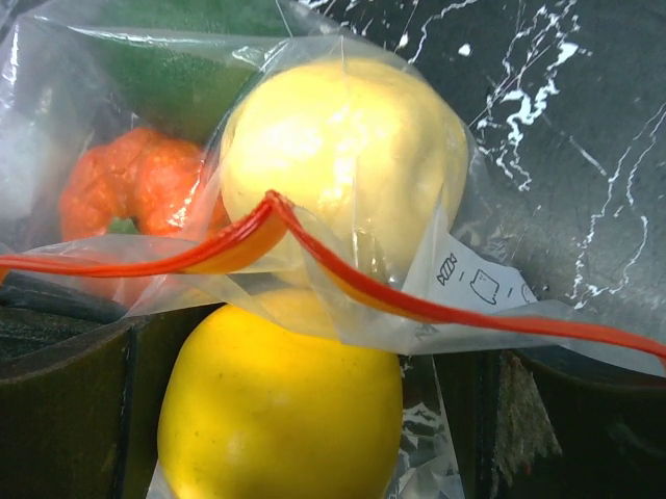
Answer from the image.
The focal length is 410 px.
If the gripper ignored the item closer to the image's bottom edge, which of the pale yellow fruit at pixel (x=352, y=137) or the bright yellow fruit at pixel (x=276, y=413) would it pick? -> the pale yellow fruit
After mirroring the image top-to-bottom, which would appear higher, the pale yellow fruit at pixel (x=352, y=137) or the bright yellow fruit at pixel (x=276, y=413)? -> the bright yellow fruit
